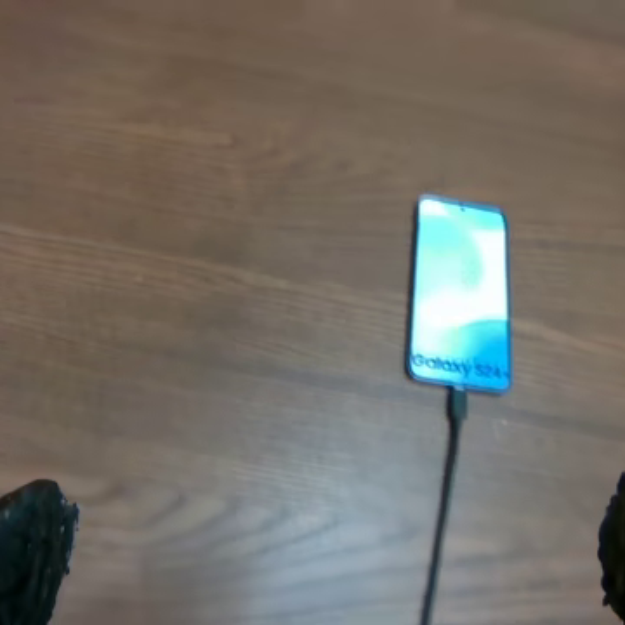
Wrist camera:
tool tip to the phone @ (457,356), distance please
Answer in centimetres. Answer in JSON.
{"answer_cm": 31.4}
